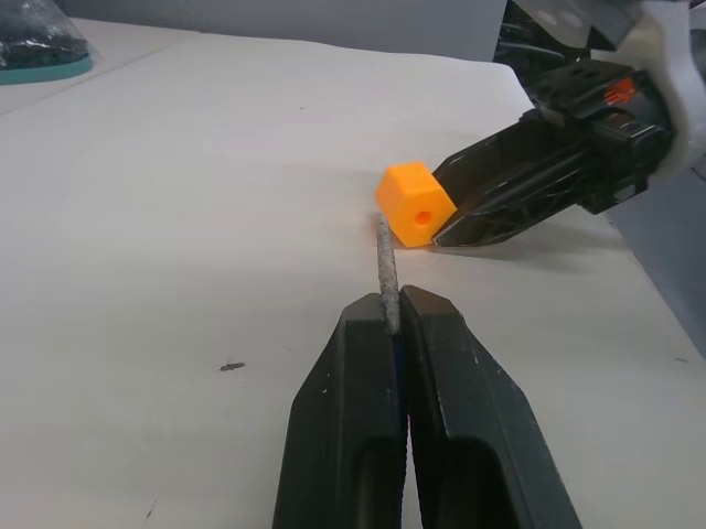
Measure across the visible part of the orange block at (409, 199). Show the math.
True size ≈ 3.6 cm
Endpoints: (387, 169), (435, 233)
Size in the image = √((435 − 387)² + (233 − 169)²) = 80 px
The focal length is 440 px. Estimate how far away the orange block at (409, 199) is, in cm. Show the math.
Distance = focal length × true size ÷ size in the image = 440 × 3.6 ÷ 80 = 19.8 cm
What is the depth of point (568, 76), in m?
0.18
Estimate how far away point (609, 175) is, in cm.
18.0
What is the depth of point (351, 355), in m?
0.07
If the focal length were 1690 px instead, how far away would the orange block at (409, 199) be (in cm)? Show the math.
Distance = focal length × true size ÷ size in the image = 1690 × 3.6 ÷ 80 = 76.0 cm
